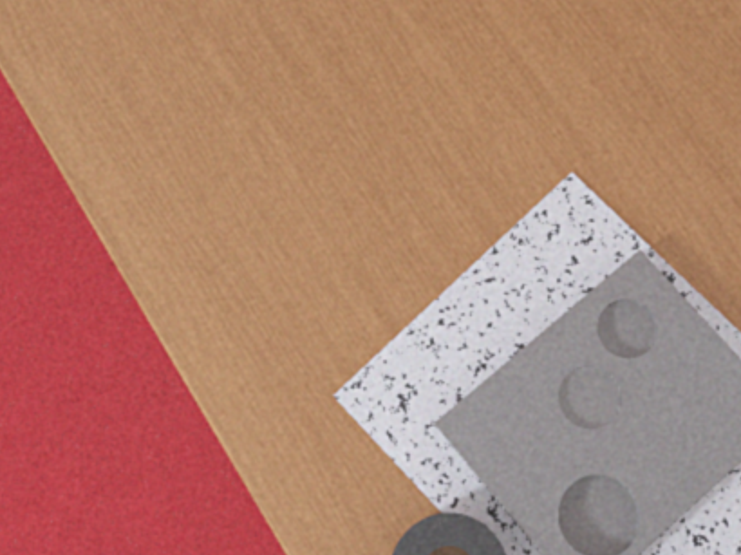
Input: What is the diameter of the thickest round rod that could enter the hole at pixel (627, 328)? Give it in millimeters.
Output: 36
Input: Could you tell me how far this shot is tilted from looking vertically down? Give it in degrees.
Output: 15
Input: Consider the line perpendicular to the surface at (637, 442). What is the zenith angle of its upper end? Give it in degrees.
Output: 0
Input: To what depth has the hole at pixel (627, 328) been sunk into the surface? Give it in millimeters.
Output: 6
